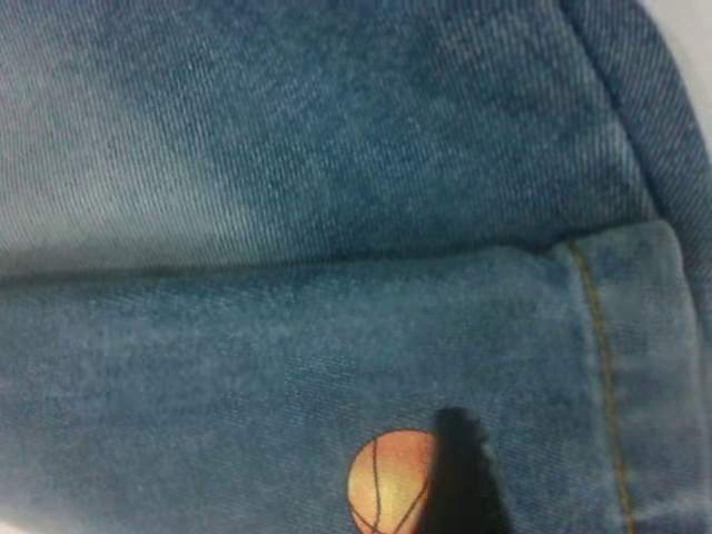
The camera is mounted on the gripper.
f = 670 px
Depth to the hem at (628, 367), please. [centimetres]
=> 17.3 centimetres
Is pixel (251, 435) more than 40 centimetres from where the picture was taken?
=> no
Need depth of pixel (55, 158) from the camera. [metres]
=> 0.166 metres
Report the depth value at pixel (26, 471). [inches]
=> 7.1 inches
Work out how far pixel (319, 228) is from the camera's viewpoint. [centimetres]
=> 16.9 centimetres
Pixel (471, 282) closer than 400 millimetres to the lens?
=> yes
